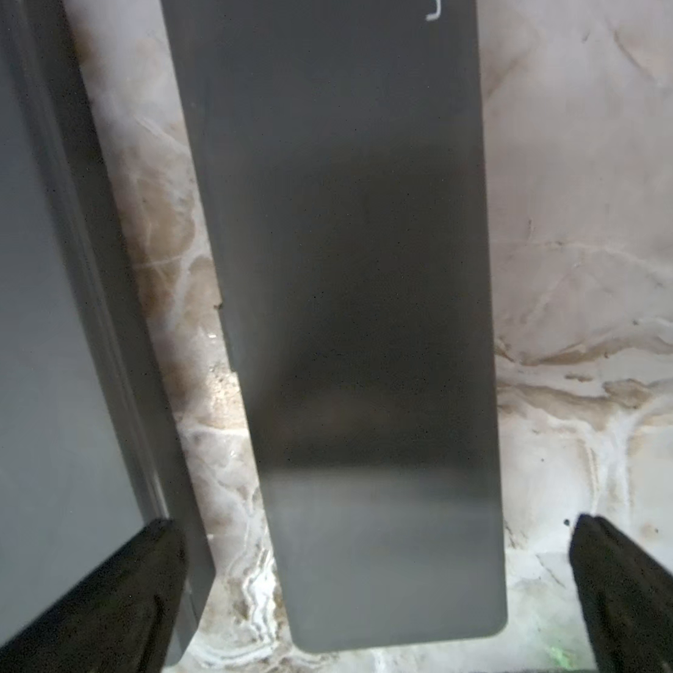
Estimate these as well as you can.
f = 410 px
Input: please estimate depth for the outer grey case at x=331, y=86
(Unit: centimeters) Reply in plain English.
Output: Roughly 9.3 centimeters from the viewpoint.
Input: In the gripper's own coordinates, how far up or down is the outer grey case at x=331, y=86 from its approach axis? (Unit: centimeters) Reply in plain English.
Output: Move 8.8 centimeters up.
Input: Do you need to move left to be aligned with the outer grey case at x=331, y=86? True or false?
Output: true
